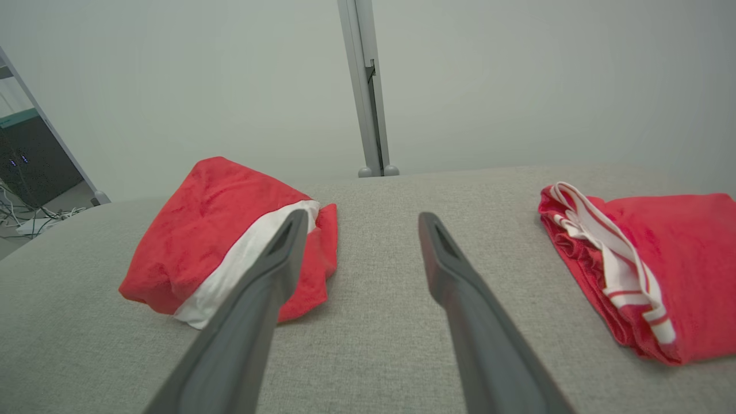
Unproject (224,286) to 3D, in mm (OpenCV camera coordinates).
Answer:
(-109, 64, 215)

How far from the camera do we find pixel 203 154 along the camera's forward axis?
0.814m

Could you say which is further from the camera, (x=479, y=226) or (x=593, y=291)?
(x=479, y=226)

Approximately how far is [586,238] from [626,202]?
76mm

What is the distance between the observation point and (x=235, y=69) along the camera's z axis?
67.3 centimetres

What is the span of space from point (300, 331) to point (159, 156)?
0.885m

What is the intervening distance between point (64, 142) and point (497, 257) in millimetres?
1287

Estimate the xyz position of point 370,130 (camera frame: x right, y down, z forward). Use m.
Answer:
(0.012, -0.181, 0.708)

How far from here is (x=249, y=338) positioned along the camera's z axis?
0.062 metres

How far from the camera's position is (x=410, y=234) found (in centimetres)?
30.6

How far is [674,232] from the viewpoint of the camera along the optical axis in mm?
222

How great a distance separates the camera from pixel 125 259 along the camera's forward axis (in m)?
0.352

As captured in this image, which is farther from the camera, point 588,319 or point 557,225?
point 557,225

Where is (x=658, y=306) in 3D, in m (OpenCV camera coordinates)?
(0.175, 0.063, 0.159)

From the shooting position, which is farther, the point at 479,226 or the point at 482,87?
the point at 482,87

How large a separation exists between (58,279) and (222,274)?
12.15 inches

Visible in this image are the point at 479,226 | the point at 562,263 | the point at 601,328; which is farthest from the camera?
the point at 479,226

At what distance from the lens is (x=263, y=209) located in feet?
0.828

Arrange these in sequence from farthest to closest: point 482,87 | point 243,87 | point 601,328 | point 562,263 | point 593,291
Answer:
point 243,87
point 482,87
point 562,263
point 593,291
point 601,328

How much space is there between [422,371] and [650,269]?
18.1 cm

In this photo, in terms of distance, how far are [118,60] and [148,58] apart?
96 millimetres

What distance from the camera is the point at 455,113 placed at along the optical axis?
2.133 feet

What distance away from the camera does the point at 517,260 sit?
0.839ft
